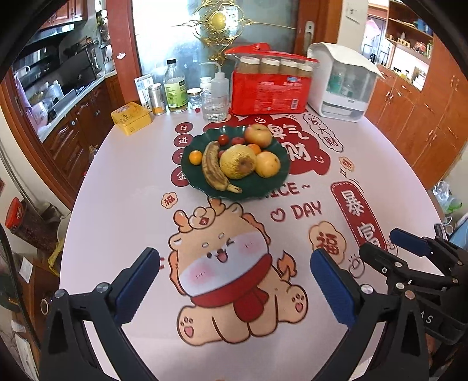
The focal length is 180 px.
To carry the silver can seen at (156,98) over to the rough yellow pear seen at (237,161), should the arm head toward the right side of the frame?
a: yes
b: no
a
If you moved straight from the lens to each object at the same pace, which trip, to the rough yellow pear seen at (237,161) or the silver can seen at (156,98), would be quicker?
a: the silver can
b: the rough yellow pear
b
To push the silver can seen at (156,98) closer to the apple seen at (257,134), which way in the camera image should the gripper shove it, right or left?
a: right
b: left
a
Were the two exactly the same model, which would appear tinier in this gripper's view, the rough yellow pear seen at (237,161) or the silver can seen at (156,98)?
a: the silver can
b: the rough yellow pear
a
